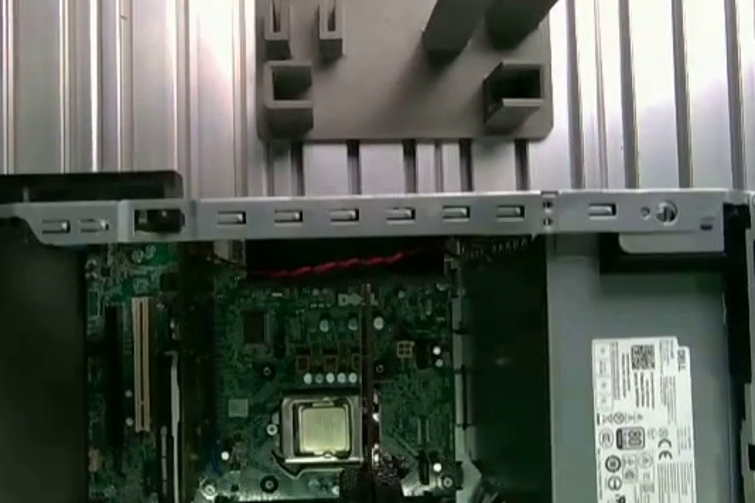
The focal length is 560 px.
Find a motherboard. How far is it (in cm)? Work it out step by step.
Location: (294, 356)
Edges: (88, 417), (454, 417)
Span in pixels = 454 - 88 = 366 px
Actual span ≈ 24.4 cm
Distance = focal length × actual span / span in pixels = 560 × 24.4 / 366 = 37.3 cm
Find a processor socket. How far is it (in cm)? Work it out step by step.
Location: (318, 425)
Edges: (319, 395), (322, 464)
Span in pixels = √((322 - 319)² + (464 - 395)²) = 69 px
Actual span ≈ 4.6 cm
Distance = focal length × actual span / span in pixels = 560 × 4.6 / 69 = 37.3 cm
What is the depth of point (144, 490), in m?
0.368
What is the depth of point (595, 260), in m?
0.236
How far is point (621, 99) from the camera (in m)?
0.399
